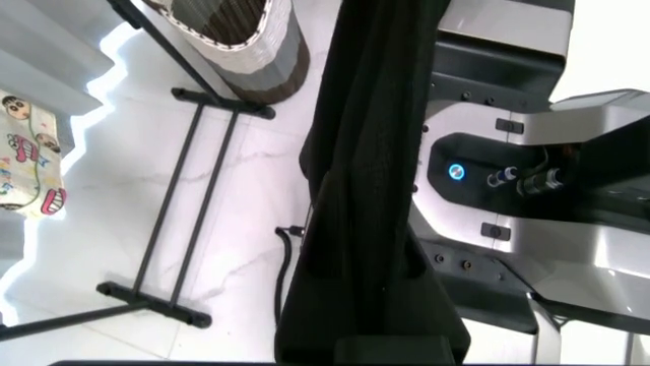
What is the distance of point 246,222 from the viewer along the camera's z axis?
3.453 ft

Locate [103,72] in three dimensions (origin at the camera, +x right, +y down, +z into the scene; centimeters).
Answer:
(-84.9, -43.9, 125.4)

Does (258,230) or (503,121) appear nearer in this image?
(503,121)

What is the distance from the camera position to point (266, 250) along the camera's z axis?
1.021 metres

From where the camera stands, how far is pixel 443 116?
0.315 m

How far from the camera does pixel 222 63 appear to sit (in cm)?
79.8

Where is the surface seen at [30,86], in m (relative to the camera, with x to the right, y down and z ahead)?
(-0.992, -0.339, 1.102)

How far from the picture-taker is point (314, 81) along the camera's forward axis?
3.756 feet

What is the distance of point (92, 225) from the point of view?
1116mm

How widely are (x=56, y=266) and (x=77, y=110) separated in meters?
0.574

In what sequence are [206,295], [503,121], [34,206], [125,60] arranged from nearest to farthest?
[503,121], [34,206], [206,295], [125,60]

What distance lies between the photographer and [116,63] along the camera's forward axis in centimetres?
126.4

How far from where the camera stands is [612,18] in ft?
3.251

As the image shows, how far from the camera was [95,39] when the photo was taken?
1280 mm

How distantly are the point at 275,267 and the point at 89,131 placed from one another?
873 mm

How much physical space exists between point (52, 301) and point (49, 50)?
0.858 metres

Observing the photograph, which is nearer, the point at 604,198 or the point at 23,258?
the point at 604,198

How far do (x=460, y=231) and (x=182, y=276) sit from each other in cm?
95.6

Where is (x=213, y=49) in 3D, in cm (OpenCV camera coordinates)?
(-24.2, -30.4, 72.6)

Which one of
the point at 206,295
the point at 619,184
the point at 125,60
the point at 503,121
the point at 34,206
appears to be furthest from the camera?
the point at 125,60

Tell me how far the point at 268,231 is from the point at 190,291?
302mm

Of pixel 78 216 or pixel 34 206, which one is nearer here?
pixel 34 206

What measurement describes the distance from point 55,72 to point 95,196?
1.570 feet
